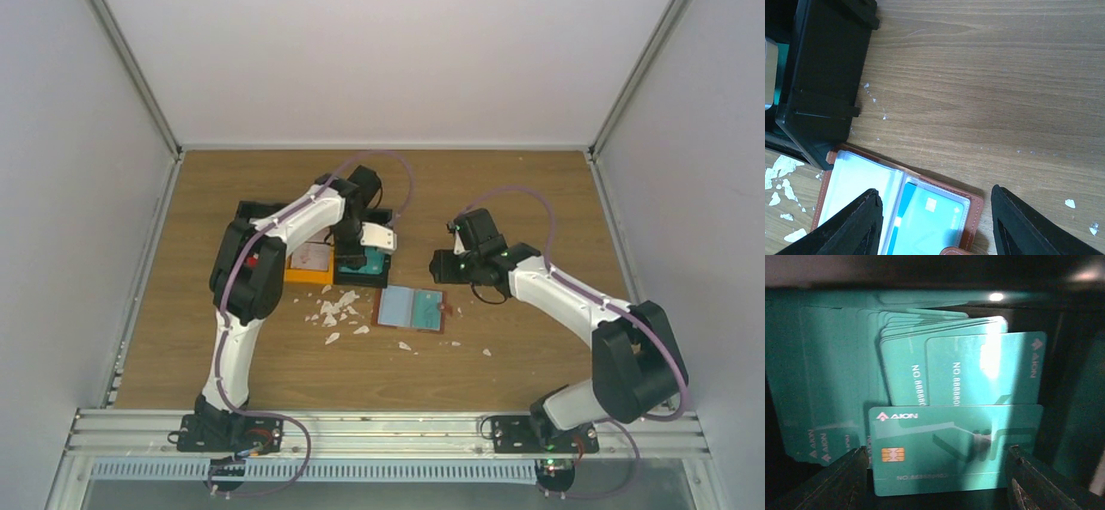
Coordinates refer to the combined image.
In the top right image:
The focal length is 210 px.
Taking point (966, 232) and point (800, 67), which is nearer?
point (800, 67)

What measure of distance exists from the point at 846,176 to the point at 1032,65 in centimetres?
19.4

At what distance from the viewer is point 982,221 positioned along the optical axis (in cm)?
17.0

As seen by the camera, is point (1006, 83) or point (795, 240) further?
point (795, 240)

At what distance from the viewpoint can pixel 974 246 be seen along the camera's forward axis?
0.169m

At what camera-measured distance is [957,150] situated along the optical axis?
0.590 feet

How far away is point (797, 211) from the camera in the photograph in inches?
8.96

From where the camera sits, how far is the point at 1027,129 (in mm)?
165

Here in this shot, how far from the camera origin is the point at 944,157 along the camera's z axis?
18.3cm

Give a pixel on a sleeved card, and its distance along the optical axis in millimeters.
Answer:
(929,215), 173 millimeters

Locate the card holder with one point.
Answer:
(860, 191)

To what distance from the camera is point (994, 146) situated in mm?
171

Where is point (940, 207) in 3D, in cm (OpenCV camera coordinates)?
(0.3, 6.5, 17.1)

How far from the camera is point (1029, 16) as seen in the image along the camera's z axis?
0.555ft

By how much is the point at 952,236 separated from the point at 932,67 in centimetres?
14.6

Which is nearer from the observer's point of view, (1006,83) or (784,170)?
(1006,83)

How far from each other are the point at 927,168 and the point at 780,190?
0.181 meters

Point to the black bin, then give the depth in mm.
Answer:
[823,69], 162 mm

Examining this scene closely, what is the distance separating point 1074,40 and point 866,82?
18.6 centimetres

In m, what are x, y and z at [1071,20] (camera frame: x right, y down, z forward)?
(0.105, -0.084, 0.160)
